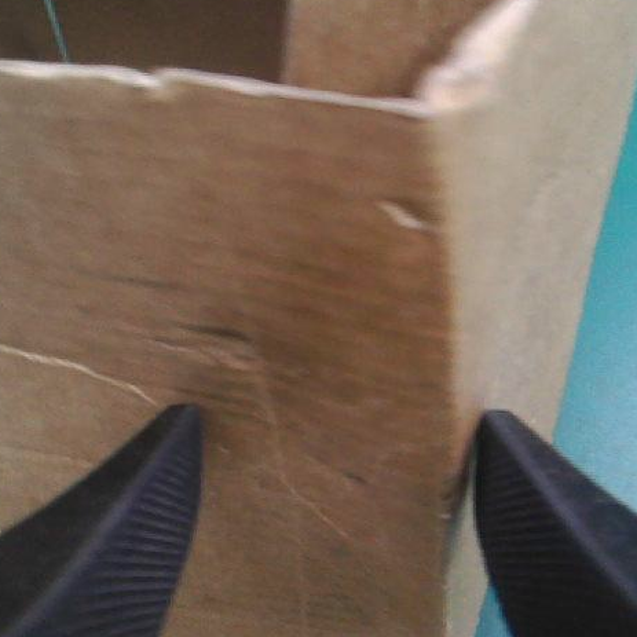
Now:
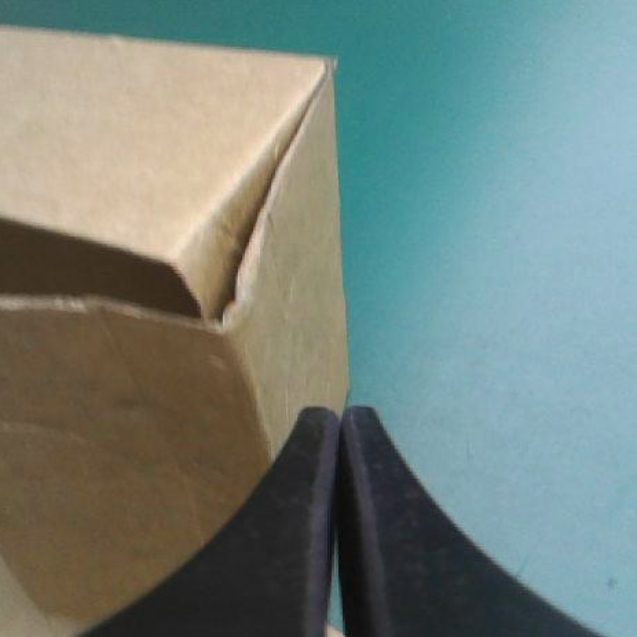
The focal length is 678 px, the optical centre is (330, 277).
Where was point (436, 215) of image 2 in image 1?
out of view
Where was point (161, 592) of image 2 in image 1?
on the gripper
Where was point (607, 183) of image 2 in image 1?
out of view
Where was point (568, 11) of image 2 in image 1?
out of view
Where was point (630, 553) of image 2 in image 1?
out of view
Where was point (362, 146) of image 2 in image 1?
out of view
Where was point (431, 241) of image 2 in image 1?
out of view
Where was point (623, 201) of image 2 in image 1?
out of view
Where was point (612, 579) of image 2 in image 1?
out of view
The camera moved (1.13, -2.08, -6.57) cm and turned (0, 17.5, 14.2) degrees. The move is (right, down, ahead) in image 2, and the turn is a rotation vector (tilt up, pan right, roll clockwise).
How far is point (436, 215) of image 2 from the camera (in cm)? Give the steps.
Same point in image 1: out of view, so can't triangulate
Depth ≈ 38.8 cm
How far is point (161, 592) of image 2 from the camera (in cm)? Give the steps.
Same point in image 1: it moves with the camera, so can't triangulate
Depth ≈ 6.6 cm
